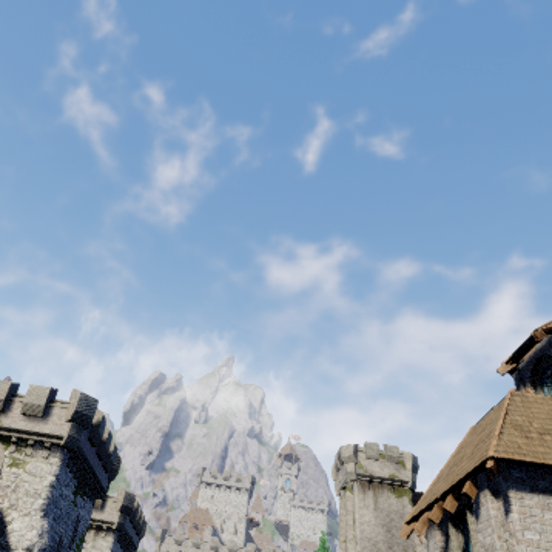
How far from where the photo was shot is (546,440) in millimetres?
14799

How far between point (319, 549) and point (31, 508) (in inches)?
1740

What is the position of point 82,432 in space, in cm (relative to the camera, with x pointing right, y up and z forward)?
(-1152, -932, 2727)

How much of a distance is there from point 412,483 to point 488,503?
45152 mm

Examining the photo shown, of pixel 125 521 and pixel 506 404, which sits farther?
pixel 125 521

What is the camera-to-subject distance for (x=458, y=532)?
16.0 meters

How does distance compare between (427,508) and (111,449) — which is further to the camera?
(111,449)

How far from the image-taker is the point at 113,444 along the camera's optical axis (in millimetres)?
33720

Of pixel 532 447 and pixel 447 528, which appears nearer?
pixel 532 447

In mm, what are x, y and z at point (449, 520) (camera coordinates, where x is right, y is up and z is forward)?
(5244, -7764, 16358)

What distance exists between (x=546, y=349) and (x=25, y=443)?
1027 inches

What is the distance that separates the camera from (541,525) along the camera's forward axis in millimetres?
13161

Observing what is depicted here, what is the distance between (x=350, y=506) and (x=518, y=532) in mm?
45349

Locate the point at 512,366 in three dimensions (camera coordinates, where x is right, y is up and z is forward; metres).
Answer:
(8.95, -3.64, 20.94)

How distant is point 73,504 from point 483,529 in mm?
24543

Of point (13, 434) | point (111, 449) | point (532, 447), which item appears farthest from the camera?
point (111, 449)

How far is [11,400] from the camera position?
2736 centimetres

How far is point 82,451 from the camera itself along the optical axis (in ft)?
91.8

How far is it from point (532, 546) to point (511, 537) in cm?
46

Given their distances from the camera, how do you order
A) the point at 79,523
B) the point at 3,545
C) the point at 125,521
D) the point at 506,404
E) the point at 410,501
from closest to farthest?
the point at 506,404 < the point at 3,545 < the point at 79,523 < the point at 125,521 < the point at 410,501

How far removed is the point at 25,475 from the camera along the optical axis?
25.3 m

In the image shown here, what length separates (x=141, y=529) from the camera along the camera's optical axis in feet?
159

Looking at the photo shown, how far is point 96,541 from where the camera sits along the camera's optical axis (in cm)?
4078
